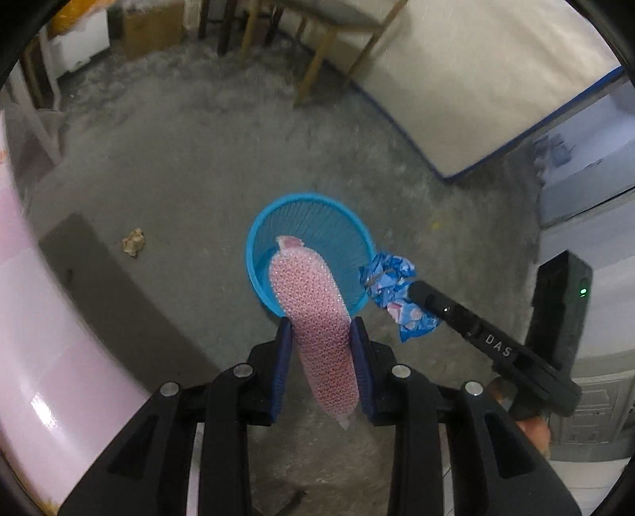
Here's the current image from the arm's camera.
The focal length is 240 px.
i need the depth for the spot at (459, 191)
102 centimetres
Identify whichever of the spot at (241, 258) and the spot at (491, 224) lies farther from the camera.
the spot at (491, 224)
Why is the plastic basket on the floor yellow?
It isn't yellow; the basket on the floor is blue.
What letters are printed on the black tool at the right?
DAS
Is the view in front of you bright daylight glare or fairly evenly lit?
Fairly evenly lit
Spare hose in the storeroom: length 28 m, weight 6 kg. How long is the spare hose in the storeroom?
28 m
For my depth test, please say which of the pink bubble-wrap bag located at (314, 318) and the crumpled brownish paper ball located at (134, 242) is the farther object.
the crumpled brownish paper ball
